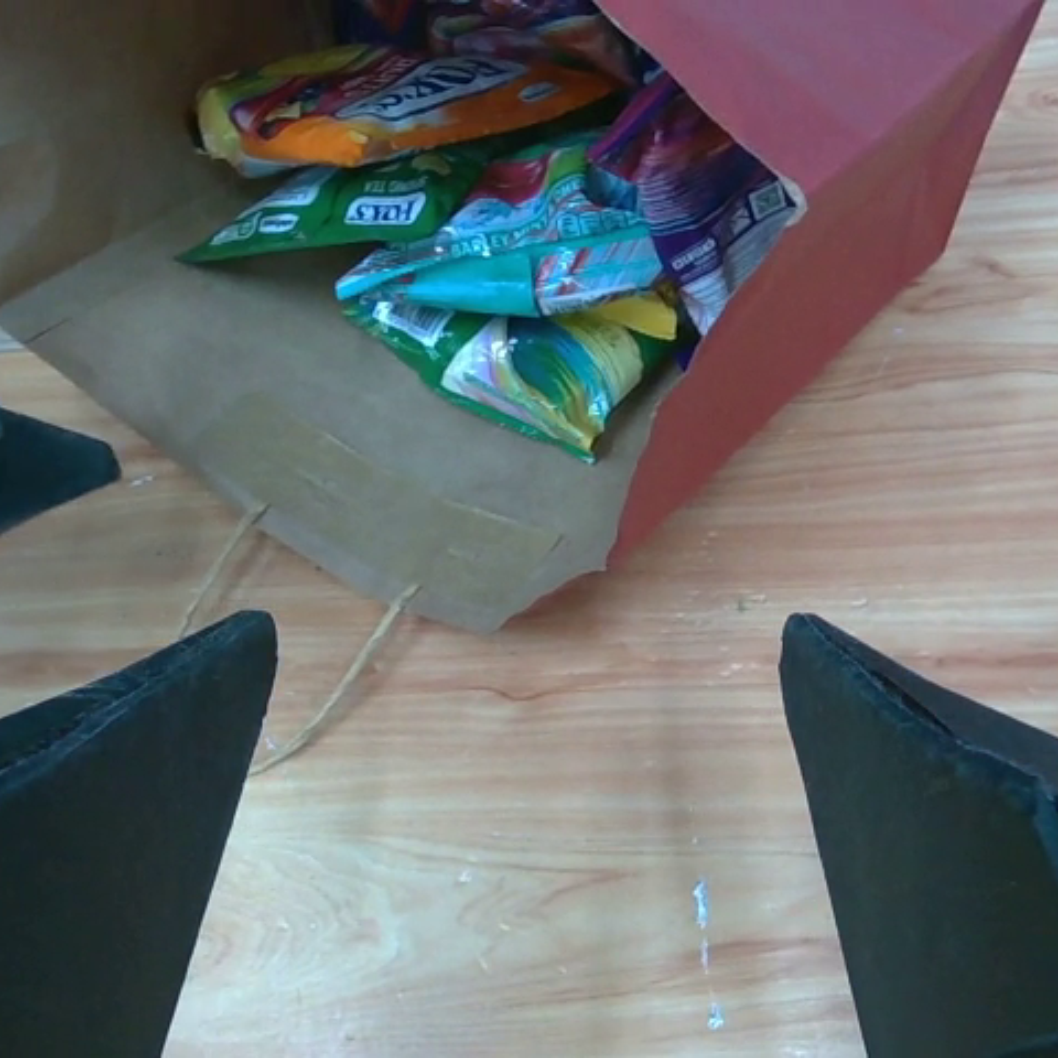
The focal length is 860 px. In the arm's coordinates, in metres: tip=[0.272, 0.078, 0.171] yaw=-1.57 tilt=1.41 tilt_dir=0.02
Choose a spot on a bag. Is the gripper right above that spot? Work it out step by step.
Bag: at (832, 133)
Spot straight below the gripper: (589, 829)
Gap right in the picture: about 0.062 m
Gap up in the picture: about 0.091 m
Picture right, in the arm's axes = (cos(yaw), sin(yaw)) = (cos(-1.57), sin(-1.57)) = (0.001, -1.000)
Picture up, in the arm's axes = (-sin(yaw), cos(yaw)) = (1.000, 0.001)
Move = gap right * picture right + gap up * picture up = 0.062 * (0.001, -1.000) + 0.091 * (1.000, 0.001) = (0.091, -0.062) m
Target = tip + move = (0.272, 0.078) + (0.091, -0.062) = (0.363, 0.016) m
Length of the move = sqrt(0.091^2 + (-0.062)^2) = 0.110 m
Lined up (within 0.02 m)? 0.110 >= 0.02, so no
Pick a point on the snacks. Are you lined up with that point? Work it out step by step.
Snacks: at (523, 331)
Spot straight below the gripper: (589, 829)
Gap right in the picture: about -0.021 m
Gap up in the picture: about 0.186 m
Picture right, in the arm's axes = (cos(yaw), sin(yaw)) = (cos(-1.57), sin(-1.57)) = (0.001, -1.000)
Picture up, in the arm's axes = (-sin(yaw), cos(yaw)) = (1.000, 0.001)
Move = gap right * picture right + gap up * picture up = -0.021 * (0.001, -1.000) + 0.186 * (1.000, 0.001) = (0.186, 0.021) m
Target = tip + move = (0.272, 0.078) + (0.186, 0.021) = (0.458, 0.099) m
Length of the move = sqrt(0.186^2 + 0.021^2) = 0.187 m
Lined up (within 0.02 m)? 0.187 >= 0.02, so no
